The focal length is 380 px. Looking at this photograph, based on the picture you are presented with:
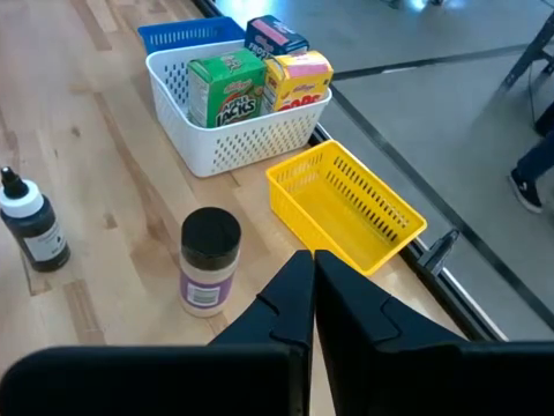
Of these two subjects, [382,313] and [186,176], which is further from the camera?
[186,176]

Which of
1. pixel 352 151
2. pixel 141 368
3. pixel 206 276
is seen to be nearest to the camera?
pixel 141 368

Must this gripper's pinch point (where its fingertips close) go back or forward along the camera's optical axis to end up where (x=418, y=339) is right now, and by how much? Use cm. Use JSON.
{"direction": "back", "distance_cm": 5.0}

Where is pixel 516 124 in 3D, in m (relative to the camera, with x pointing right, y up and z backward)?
(1.464, 0.511, -2.247)

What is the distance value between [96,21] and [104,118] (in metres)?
0.245

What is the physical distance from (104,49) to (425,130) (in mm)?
1824

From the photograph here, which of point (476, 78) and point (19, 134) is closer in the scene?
point (19, 134)

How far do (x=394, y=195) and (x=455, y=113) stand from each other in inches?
81.79

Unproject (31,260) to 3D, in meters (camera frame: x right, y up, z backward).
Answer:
(-0.214, -0.046, -0.330)

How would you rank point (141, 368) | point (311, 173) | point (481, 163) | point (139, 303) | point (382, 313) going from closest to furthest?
1. point (141, 368)
2. point (382, 313)
3. point (139, 303)
4. point (311, 173)
5. point (481, 163)

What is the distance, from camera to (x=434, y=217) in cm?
163.5

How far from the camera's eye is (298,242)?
42.2 cm

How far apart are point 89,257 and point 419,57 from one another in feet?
8.815

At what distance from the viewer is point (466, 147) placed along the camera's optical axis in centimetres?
200.9

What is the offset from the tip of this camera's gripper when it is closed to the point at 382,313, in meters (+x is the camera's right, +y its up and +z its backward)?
(0.007, 0.000, 0.041)

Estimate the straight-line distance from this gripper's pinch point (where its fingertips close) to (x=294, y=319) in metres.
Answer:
0.044

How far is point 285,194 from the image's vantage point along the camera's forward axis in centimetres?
38.8

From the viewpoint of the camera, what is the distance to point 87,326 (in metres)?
0.325

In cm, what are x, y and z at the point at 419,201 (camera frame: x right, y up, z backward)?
(64.4, 2.9, -168.0)

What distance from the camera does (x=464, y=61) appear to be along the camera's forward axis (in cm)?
262.8

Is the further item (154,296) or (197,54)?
(197,54)

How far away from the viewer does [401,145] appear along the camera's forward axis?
1.905 metres

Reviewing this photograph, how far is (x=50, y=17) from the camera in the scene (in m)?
0.596

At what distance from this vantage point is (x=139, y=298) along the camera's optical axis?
348mm

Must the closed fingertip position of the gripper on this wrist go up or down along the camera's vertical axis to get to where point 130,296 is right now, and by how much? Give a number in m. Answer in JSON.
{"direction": "down", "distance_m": 0.063}

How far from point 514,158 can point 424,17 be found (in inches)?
61.56

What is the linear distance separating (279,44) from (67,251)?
313 millimetres
